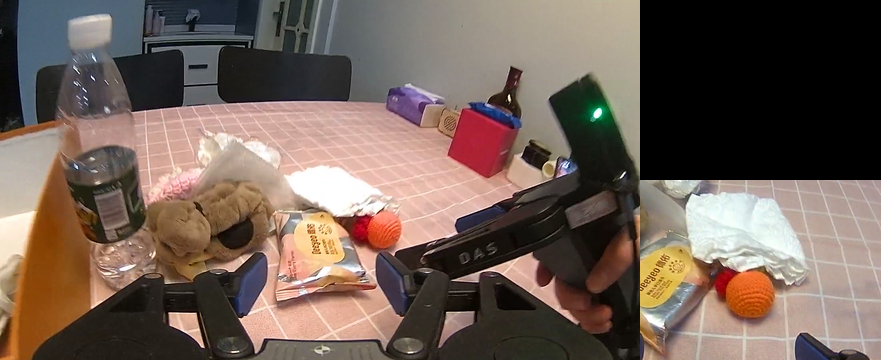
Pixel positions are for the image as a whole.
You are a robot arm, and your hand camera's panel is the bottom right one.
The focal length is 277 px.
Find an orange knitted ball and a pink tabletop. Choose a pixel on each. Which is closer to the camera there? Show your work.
Orange knitted ball: pixel (749, 294), depth ~ 22.6 cm
Pink tabletop: pixel (854, 199), depth ~ 38.2 cm
Comparison: 22.6 < 38.2
Answer: orange knitted ball
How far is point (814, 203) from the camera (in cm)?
36.6
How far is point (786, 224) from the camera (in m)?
0.30
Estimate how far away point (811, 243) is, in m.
0.32
